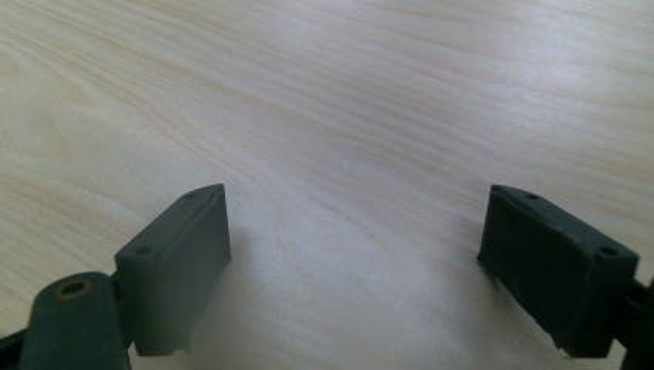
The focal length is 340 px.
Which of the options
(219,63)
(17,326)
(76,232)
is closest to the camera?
(17,326)

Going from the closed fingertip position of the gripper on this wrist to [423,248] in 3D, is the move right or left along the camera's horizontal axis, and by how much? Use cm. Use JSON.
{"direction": "right", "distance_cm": 2.1}

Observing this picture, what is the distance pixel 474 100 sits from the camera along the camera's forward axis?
0.13 meters

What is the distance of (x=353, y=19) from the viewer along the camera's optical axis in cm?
15.6

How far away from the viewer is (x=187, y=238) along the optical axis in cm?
6.3

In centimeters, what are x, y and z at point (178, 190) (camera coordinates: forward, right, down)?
(11.3, -5.0, 0.2)

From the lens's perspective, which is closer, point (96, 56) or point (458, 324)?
point (458, 324)

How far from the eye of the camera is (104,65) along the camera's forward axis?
5.60 inches

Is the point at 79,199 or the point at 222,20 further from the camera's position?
the point at 222,20

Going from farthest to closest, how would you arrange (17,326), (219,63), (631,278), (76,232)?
1. (219,63)
2. (76,232)
3. (17,326)
4. (631,278)

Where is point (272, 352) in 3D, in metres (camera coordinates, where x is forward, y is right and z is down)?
(0.089, -0.014, 0.045)

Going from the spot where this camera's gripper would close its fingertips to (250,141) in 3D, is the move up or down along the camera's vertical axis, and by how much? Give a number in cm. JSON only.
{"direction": "up", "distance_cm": 2.2}

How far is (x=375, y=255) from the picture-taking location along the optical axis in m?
0.10

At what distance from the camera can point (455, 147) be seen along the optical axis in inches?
4.78

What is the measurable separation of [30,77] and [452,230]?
0.581 ft

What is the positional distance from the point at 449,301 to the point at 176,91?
0.411 ft

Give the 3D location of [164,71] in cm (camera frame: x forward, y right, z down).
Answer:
(14.0, -6.8, -4.7)

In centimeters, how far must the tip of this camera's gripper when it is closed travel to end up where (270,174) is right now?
3.0

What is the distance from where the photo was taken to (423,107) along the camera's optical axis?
0.428 feet

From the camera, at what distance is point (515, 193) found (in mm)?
82

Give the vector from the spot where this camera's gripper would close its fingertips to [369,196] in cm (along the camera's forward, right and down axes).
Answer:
(0.0, 0.6, -0.2)

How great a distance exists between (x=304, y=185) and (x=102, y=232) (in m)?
0.07

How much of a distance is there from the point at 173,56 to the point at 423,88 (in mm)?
107

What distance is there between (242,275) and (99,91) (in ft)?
0.33

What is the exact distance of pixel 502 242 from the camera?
3.24 inches

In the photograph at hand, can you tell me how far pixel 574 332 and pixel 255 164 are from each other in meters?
0.10

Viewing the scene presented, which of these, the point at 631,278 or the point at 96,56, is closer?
the point at 631,278
